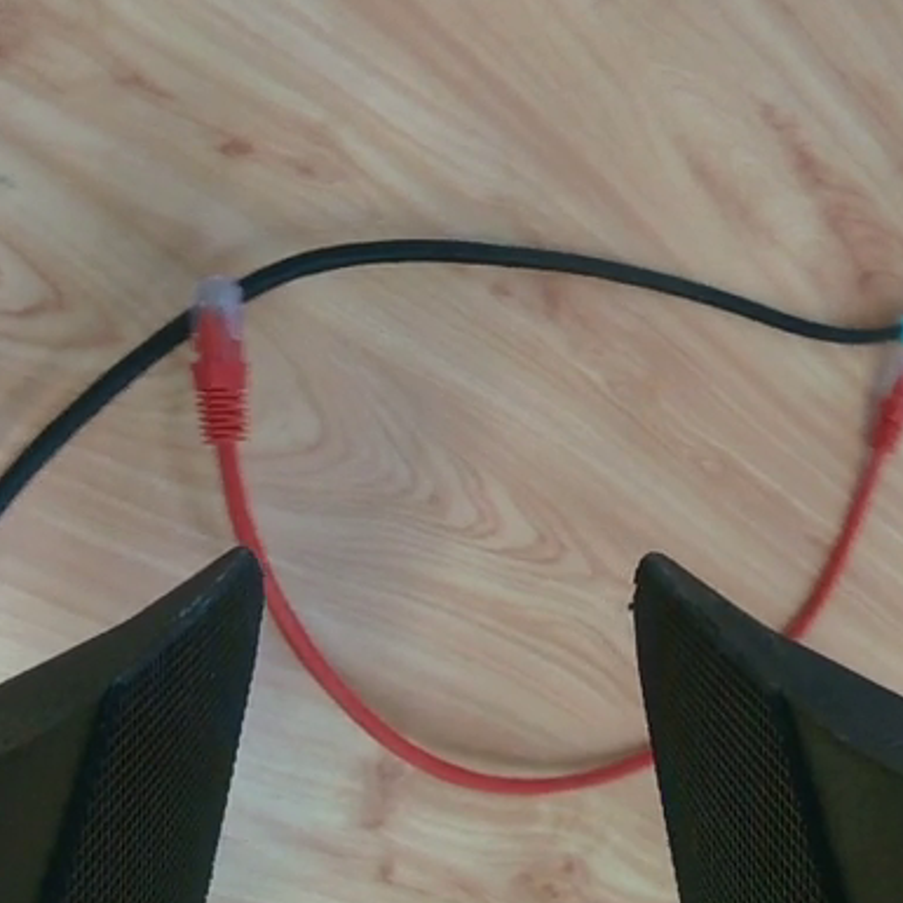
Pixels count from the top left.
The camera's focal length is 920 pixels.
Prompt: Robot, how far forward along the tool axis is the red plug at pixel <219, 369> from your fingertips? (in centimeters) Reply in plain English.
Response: The axial distance from the jaws to the red plug at pixel <219, 369> is 10 centimeters.

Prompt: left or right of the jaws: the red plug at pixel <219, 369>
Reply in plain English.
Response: From the hand's current position, the red plug at pixel <219, 369> is to the left.

